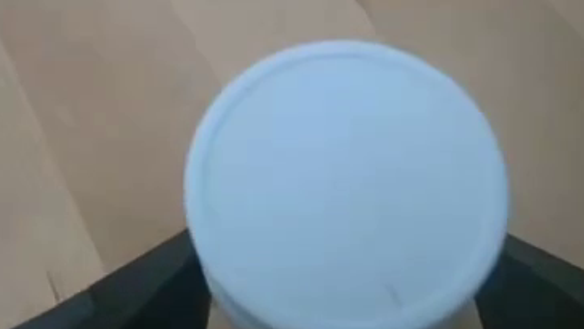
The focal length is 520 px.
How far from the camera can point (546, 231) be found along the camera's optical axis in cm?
12.5

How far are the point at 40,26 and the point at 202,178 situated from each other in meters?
0.11

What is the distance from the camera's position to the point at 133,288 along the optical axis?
0.242 feet

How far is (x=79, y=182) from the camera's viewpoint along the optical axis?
0.442 ft

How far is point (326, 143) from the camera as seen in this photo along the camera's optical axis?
8.0cm

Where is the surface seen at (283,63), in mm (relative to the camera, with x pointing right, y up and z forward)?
(-1, 17, 86)

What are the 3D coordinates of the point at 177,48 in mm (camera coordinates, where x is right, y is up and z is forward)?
(-33, 33, 150)

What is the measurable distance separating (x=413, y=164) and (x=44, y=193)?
99 mm

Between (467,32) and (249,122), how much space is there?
93 mm

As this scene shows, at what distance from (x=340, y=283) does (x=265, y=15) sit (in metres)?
0.10

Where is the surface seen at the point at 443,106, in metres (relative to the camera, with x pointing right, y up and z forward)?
(0.024, 0.009, 0.083)

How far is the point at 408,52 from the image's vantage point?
14.7 centimetres

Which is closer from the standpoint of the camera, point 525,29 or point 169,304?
point 169,304

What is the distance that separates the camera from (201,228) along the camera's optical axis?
0.07 m

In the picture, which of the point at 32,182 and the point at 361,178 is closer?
the point at 361,178

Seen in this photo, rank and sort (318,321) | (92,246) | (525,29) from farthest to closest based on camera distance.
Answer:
(525,29), (92,246), (318,321)

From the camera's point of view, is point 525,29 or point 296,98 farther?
point 525,29

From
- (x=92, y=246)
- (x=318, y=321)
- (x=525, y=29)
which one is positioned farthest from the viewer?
(x=525, y=29)

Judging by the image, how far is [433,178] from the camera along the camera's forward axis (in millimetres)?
78

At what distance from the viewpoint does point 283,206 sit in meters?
0.08

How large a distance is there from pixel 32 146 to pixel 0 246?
0.089 ft

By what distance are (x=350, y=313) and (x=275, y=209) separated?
0.02m

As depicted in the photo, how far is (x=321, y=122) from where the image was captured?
8.1 centimetres
